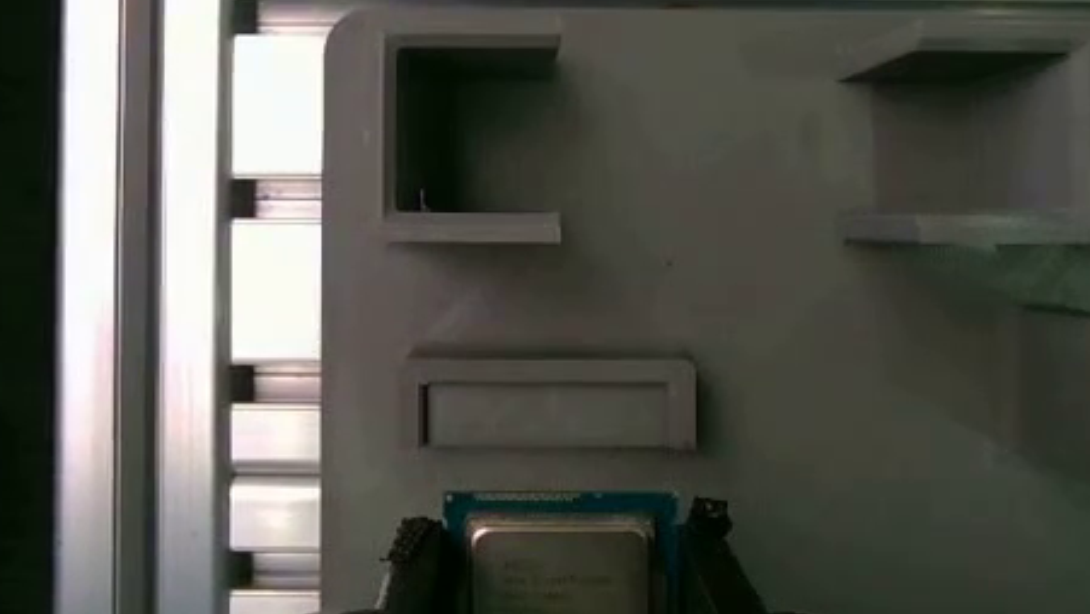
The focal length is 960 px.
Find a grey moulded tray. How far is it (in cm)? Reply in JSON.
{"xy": [984, 109], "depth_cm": 19.1}
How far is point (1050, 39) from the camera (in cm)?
16.5
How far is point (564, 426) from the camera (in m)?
0.19
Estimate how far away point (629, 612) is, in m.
0.14
